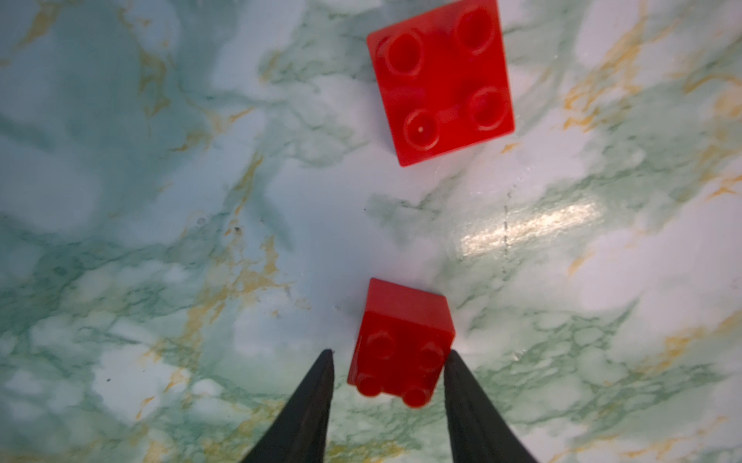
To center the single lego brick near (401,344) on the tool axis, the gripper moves 0.6 centimetres right and 1.2 centimetres up.
